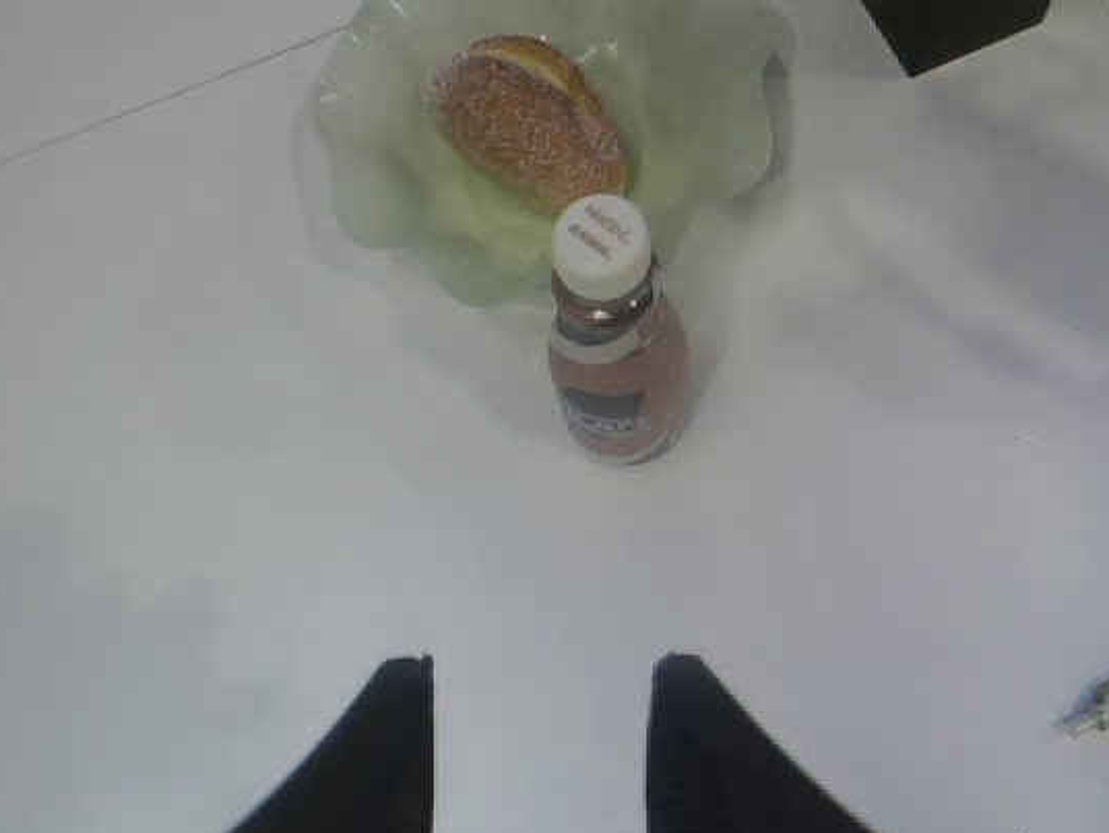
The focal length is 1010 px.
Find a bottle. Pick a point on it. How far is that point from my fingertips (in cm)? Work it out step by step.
Where the fingertips would meet: at (538, 731), depth ~ 12.0 cm
Bottle: at (616, 335), depth ~ 36.1 cm
Ahead = object depth - fingertip depth = 36.1 - 12.0 = 24.1 cm
Right of the fingertips ~ 3.2 cm
Down from the fingertips ~ -7.7 cm
Total distance = sqrt(ahead**2 + right**2 + down**2) = sqrt(24.1**2 + 3.2**2 + (-7.7)**2) = 25.5 cm
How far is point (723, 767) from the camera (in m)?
0.092
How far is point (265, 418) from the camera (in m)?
0.512
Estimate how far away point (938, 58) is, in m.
0.504
